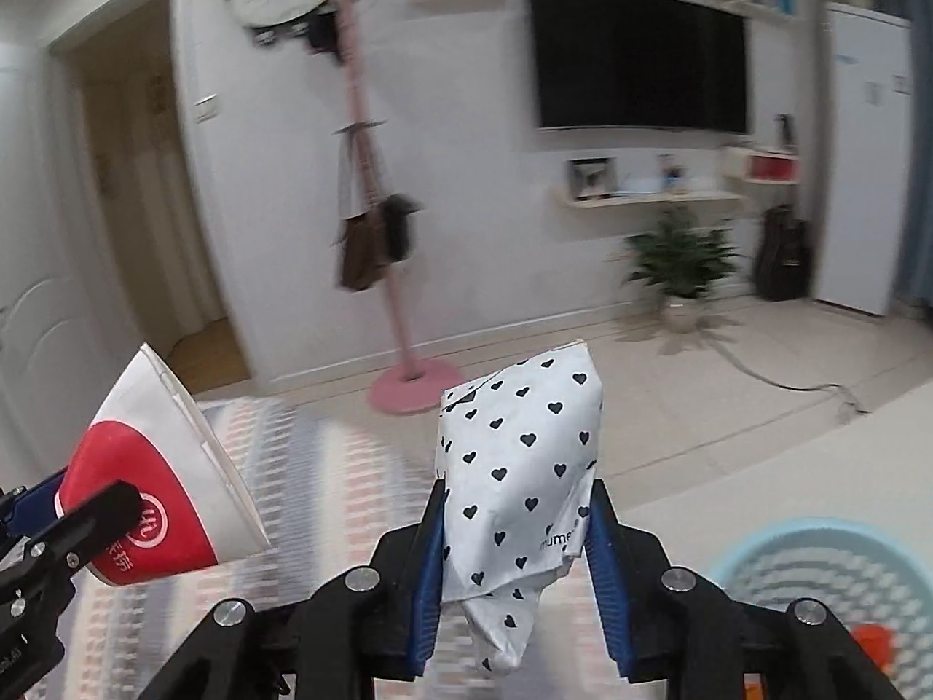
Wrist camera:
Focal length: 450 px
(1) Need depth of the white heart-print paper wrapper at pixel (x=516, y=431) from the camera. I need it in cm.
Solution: The camera is 10.7 cm from the white heart-print paper wrapper at pixel (x=516, y=431).
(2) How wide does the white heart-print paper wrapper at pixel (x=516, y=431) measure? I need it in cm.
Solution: About 3.5 cm.
